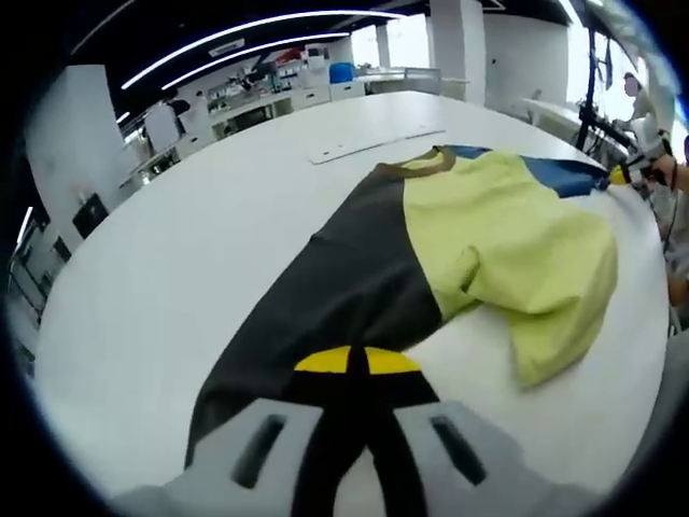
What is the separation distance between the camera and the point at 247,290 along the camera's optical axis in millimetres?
186

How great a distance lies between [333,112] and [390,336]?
2.368 ft

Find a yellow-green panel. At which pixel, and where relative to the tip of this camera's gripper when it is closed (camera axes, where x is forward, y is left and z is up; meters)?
(518, 248), offset (0.003, -0.116, 0.054)

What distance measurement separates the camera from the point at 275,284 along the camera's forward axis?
7.18 inches

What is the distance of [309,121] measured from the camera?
59.5 cm

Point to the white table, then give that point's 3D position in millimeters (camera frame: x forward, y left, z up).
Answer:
(163, 280), at (208, 241, -34)

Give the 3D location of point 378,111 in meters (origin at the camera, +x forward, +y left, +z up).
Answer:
(0.585, -0.071, 0.425)

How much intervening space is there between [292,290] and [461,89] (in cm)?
437.4

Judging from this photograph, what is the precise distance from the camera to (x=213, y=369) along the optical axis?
130mm

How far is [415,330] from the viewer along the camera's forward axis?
141mm

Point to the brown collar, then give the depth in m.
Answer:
[413, 164], 0.295 m

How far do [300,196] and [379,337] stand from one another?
0.680ft

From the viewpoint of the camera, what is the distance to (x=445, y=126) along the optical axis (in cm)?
44.3

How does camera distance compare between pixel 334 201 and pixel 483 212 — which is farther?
pixel 334 201

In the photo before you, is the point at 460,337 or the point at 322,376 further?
the point at 460,337

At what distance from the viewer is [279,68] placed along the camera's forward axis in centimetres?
416.4

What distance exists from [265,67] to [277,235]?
6.371m

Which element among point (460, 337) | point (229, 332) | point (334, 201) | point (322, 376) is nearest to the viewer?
point (322, 376)

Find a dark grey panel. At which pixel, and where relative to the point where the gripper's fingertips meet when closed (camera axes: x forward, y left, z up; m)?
[334,280], offset (0.053, 0.013, 0.029)

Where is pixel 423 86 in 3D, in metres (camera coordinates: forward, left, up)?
(2.013, -0.793, 1.915)

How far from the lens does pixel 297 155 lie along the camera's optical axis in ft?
1.279
